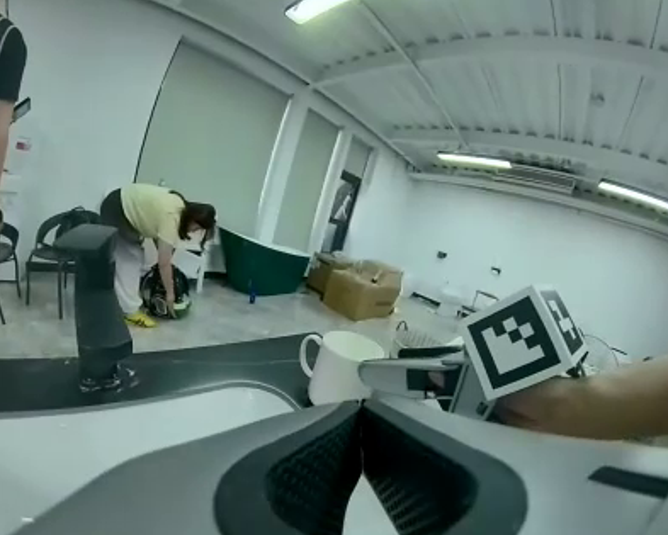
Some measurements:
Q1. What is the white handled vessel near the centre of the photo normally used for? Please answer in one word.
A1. Drinking

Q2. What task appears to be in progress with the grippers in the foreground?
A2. A hand-held gripper appears to be handling a white mug beside a sink.

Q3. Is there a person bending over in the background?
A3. Yes, there is.

Q4. When you look at this picture and think about how far things are from the camera, which would you say is nearer, the surface at (121, 253) or the surface at (320, 168)?
A4. The surface at (121, 253)

Q5. Which one is deeper in the image, the mug at pixel (340, 366) or the surface at (492, 116)?
A5. The surface at (492, 116)

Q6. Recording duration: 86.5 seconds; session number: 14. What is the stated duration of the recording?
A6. The stated duration of the recording is 86.5 seconds.

Q7. Work out how far the surface at (267, 73) is from the camera's viewpoint. Report lengths in centimeters.
A7. 273 cm

Q8. Can you see whether the surface at (283, 245) or the surface at (432, 277) is farther from the camera?
A8. The surface at (432, 277)

